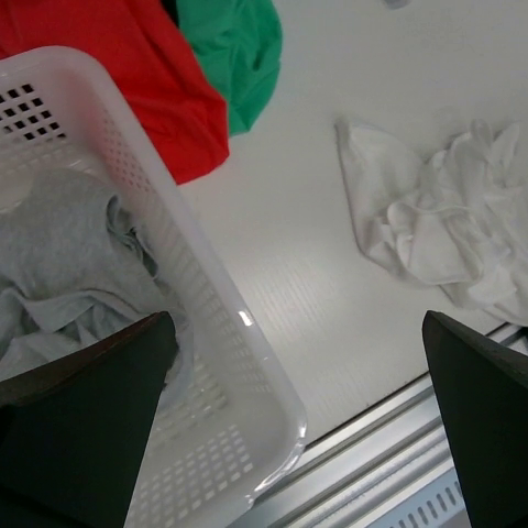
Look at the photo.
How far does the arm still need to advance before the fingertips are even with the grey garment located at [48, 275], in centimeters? 11.1cm
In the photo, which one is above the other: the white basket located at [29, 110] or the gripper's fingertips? the white basket located at [29, 110]
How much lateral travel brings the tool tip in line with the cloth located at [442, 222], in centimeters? right by 13.8cm
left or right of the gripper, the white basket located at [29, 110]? left
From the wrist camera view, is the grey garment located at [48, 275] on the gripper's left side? yes
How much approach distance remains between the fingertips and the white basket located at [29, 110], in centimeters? 22.0cm
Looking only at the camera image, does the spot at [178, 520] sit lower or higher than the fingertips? lower
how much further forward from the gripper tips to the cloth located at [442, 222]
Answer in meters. 0.219m
